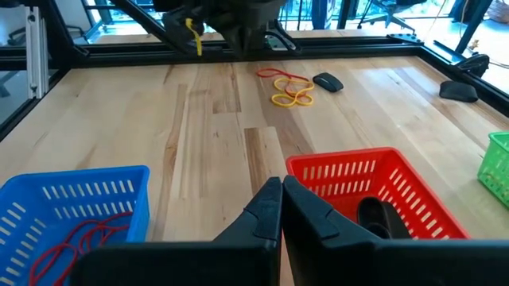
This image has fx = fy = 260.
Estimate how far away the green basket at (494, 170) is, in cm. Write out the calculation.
True size ≈ 6.6 cm
Edge pixels: (493, 133), (493, 193)
Apparent size = 193 − 133 = 60 px
Distance from the camera = focal length × true size ÷ apparent size = 260 × 6.6 ÷ 60 = 28.6 cm
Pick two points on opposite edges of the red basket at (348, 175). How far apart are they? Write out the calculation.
True size ≈ 12.8 cm
Edge pixels: (287, 160), (441, 204)
Apparent size = √((441 − 287)² + (204 − 160)²) = 160 px
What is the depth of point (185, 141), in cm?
33.9
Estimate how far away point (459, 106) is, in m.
0.42
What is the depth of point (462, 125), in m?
0.38
